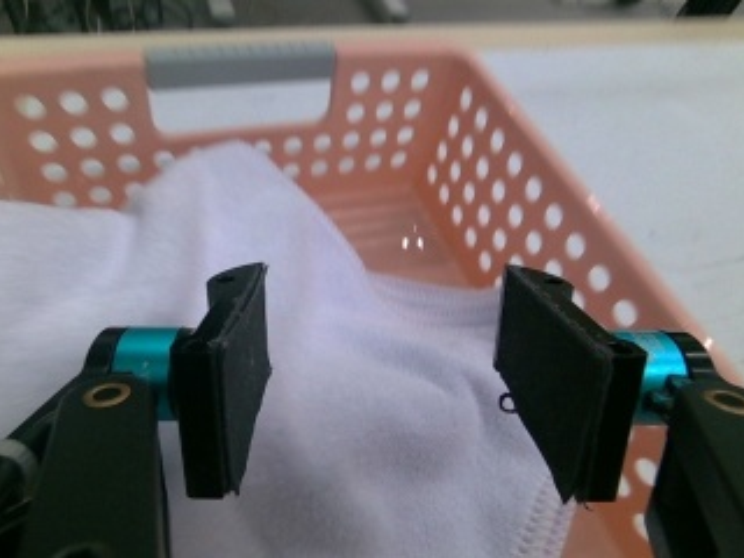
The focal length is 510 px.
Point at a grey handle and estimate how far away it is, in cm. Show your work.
Pixel: (240, 61)
Edges: (147, 70), (333, 59)
Size in the image = sqrt((333 - 147)**2 + (70 - 59)**2) = 186 px
True size ~ 7.7 cm
Depth = focal length * true size / size in the image = 510 * 7.7 / 186 = 21.1 cm
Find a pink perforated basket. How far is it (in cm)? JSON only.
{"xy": [542, 196], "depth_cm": 19.7}
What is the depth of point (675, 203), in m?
0.326
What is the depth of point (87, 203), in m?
0.228
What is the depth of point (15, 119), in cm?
19.2
